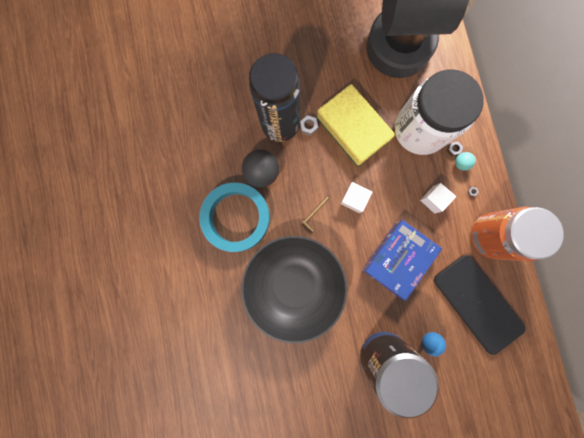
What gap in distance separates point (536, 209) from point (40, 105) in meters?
0.76

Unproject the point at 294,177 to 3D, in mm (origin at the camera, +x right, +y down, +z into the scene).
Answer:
(4, -67, 517)

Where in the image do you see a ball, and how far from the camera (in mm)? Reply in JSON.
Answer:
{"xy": [465, 161], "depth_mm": 487}

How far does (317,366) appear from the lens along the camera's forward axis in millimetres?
491

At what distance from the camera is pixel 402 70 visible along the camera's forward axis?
1.645 feet

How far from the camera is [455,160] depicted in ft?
1.65

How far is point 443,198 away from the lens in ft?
1.57

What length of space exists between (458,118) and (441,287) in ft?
0.80

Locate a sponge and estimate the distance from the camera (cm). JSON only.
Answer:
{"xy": [354, 125], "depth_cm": 49.1}

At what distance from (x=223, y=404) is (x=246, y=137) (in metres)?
0.41

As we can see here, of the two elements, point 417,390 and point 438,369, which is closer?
point 417,390

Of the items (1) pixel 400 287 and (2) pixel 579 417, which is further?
(2) pixel 579 417

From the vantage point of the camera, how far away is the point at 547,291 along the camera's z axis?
33.53 inches

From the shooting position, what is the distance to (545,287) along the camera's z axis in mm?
857

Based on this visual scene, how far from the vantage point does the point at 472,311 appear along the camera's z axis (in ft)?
1.59

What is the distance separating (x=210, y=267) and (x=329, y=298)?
190 millimetres

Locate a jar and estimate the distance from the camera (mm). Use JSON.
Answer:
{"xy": [276, 95], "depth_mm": 373}

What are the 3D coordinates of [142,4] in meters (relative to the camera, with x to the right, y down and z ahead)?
(-0.252, -0.362, 0.549)

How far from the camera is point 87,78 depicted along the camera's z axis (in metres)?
0.54

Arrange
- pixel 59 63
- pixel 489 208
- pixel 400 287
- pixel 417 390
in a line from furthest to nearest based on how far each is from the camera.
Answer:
pixel 59 63, pixel 489 208, pixel 400 287, pixel 417 390
